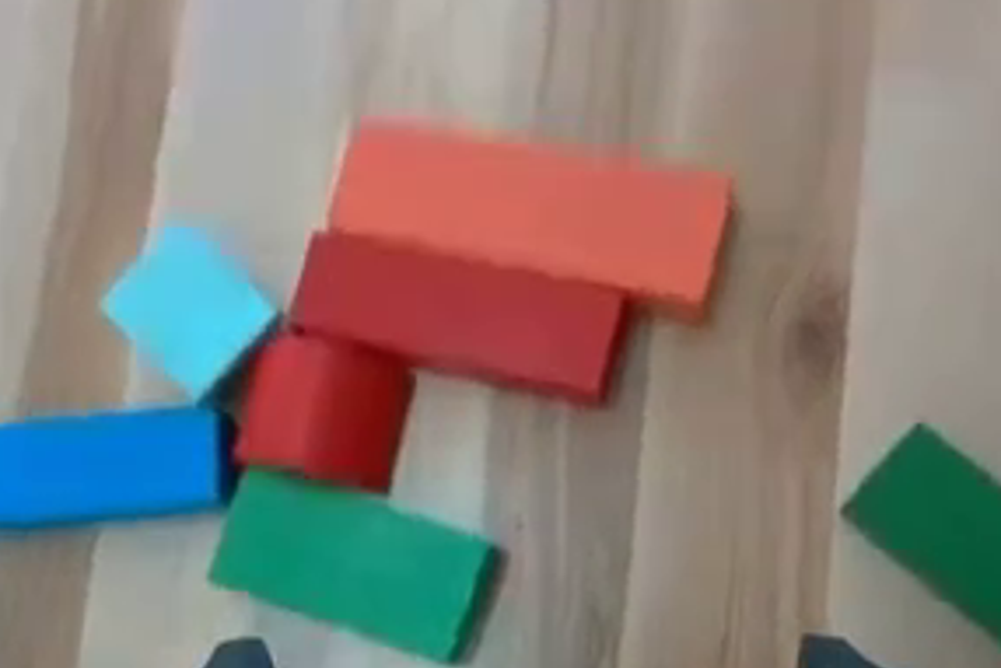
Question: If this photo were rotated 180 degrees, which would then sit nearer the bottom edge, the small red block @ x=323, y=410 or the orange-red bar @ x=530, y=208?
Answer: the orange-red bar

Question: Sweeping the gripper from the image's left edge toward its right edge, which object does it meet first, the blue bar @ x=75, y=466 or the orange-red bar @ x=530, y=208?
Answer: the blue bar

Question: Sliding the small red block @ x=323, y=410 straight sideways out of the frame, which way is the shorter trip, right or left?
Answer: left

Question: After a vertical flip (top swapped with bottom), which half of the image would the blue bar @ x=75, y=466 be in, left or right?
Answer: left

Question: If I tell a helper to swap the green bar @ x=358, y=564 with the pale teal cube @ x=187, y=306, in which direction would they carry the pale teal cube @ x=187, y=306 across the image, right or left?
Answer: right

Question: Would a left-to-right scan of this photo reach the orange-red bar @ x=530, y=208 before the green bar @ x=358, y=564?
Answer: no

